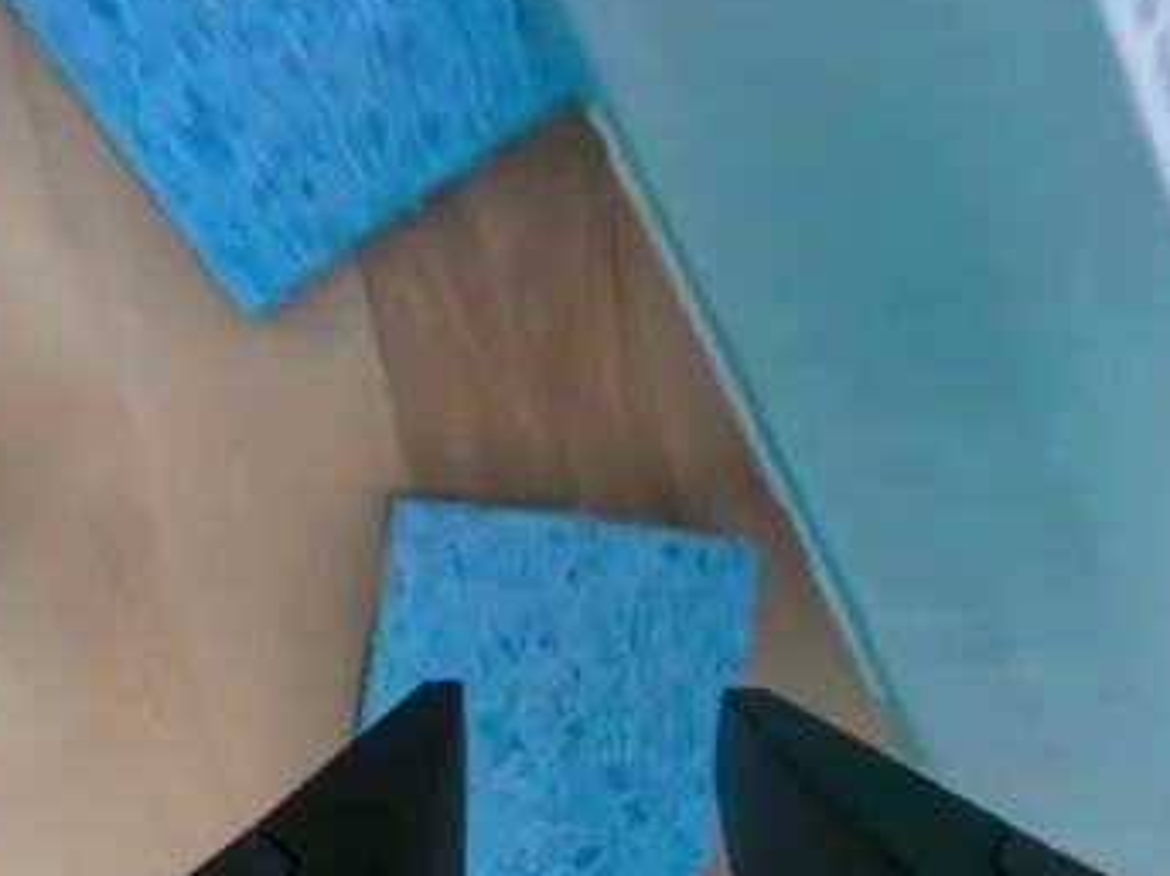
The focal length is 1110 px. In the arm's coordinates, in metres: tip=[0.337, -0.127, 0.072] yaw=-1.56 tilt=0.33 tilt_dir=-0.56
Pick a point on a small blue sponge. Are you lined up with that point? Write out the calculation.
Small blue sponge: at (561, 724)
Spot straight below the gripper: (493, 634)
Error right in the image ≈ 0.011 m
Error up in the image ≈ -0.015 m
Image right, in the arm's axes = (cos(yaw), sin(yaw)) = (cos(-1.56), sin(-1.56)) = (0.011, -1.000)
Image up, in the arm's axes = (-sin(yaw), cos(yaw)) = (1.000, 0.011)
Move = error right × image right + error up × image up = 0.011 × (0.011, -1.000) + (-0.015) × (1.000, 0.011) = (-0.015, -0.011) m
Goal = tip + move = (0.337, -0.127) + (-0.015, -0.011) = (0.322, -0.138) m
Distance to move = √((-0.015)² + (-0.011)²) = 0.019 m
Lined up (within 0.02 m)? 0.019 < 0.02, so yes
